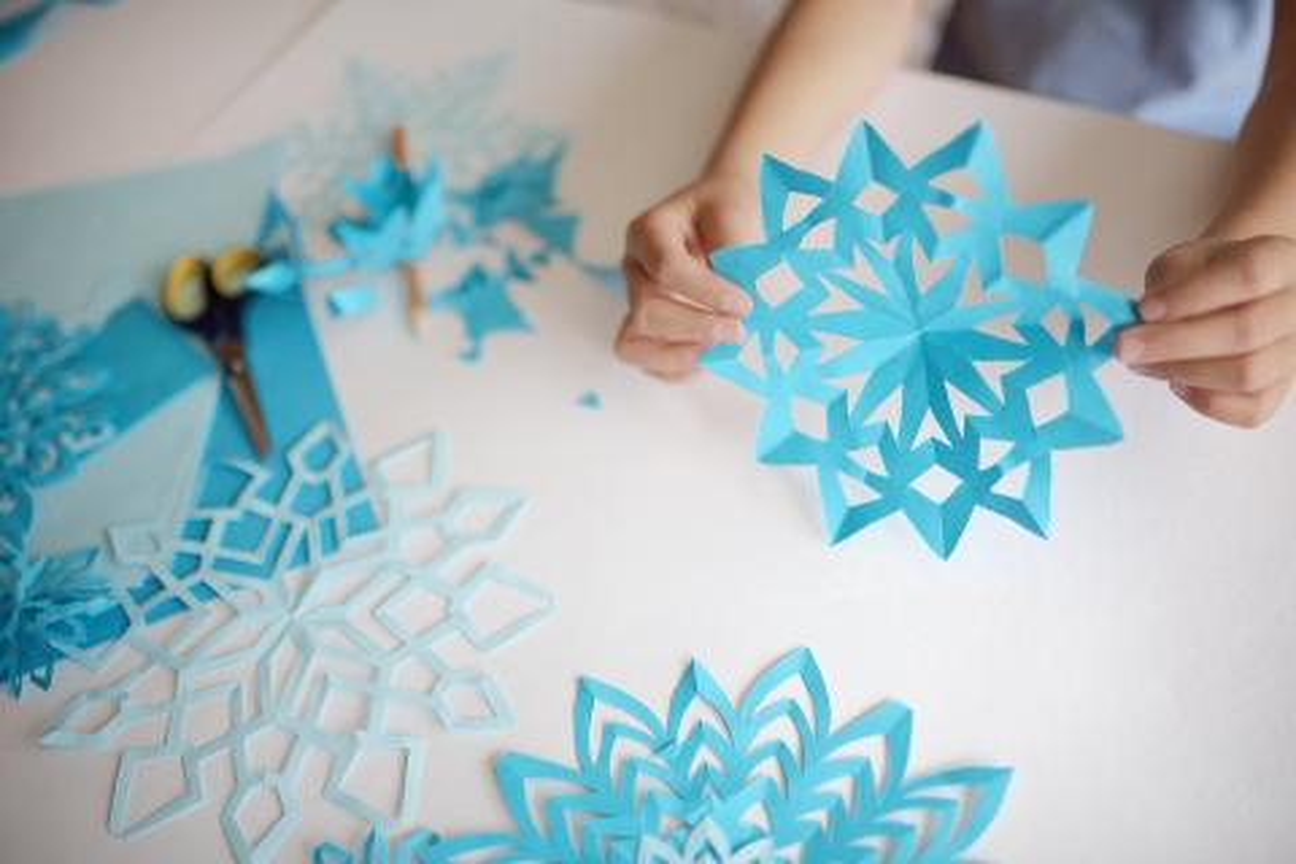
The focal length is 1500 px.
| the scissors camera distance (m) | 0.85 |
